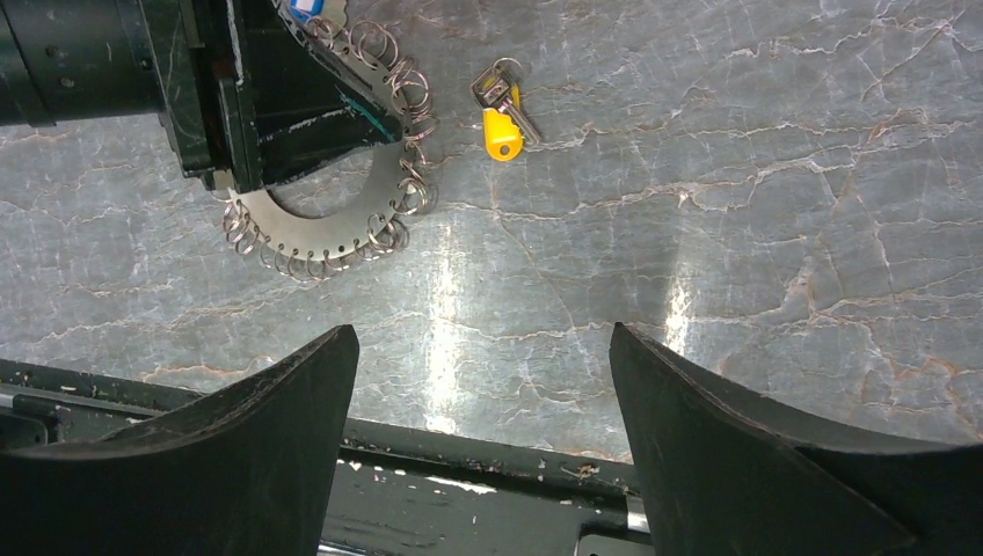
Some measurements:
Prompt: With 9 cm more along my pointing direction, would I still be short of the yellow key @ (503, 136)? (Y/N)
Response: Y

